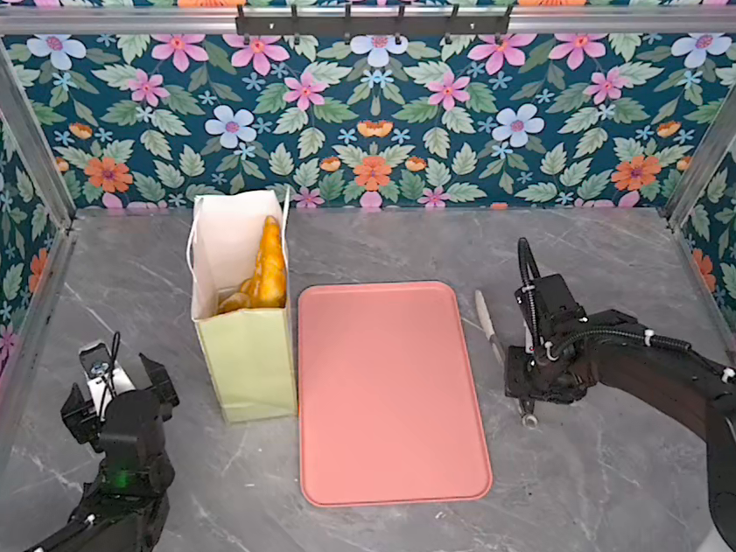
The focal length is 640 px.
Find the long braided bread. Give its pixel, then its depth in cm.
(266, 287), 89.3 cm
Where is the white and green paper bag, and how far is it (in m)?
(249, 354), 0.834 m
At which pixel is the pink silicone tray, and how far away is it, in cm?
(390, 406), 97.2 cm
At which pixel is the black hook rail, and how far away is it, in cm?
(293, 25), 94.0 cm
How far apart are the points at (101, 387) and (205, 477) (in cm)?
25.7
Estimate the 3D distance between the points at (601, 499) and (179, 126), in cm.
89.1
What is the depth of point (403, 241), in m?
1.20
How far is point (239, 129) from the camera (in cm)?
113.0
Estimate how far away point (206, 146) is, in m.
1.16
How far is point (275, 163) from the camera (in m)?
1.18
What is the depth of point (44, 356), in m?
1.05
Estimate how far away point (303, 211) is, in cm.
125.9
